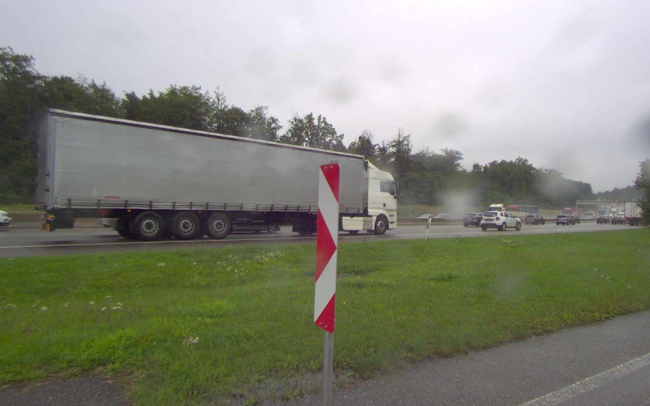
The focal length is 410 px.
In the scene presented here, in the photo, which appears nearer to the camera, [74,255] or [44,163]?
[74,255]

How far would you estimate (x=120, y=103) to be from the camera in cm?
8131

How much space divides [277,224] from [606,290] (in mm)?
13146

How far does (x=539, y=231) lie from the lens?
983 inches

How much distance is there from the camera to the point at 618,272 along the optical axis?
806 cm

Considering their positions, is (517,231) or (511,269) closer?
(511,269)

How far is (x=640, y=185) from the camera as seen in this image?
19.7 metres

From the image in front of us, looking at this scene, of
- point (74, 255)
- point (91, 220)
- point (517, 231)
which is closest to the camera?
point (74, 255)

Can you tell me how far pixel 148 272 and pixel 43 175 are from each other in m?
6.84

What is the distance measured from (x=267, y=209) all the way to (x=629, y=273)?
1298cm

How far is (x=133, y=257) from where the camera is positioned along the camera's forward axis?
368 inches

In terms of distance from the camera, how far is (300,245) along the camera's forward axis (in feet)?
41.9

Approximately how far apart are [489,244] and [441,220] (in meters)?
35.4

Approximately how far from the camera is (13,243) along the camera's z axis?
38.7 ft

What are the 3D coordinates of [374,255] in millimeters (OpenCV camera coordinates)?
(1524, 1533, 12278)

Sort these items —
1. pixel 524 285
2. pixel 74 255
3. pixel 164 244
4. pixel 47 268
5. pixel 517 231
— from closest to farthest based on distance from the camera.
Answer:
pixel 524 285
pixel 47 268
pixel 74 255
pixel 164 244
pixel 517 231

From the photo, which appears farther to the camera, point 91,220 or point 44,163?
point 91,220

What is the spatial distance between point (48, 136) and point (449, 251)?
529 inches

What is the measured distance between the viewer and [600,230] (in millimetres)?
28742

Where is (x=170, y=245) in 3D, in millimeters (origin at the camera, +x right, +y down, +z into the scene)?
(-4315, 1143, 11549)

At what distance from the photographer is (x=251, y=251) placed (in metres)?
11.2

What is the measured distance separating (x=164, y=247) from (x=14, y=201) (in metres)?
5.14

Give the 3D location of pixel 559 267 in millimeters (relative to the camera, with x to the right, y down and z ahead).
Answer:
(5082, 1328, 8550)
